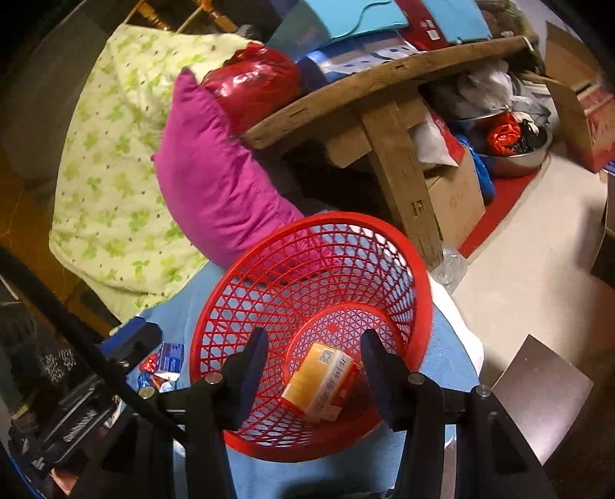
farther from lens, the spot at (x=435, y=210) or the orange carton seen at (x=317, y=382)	spot at (x=435, y=210)
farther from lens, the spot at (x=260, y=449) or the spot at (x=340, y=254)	spot at (x=340, y=254)
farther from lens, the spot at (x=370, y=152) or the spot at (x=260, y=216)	spot at (x=370, y=152)
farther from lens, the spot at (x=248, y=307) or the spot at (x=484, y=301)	spot at (x=484, y=301)
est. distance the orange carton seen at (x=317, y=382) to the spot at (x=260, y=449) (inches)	3.9
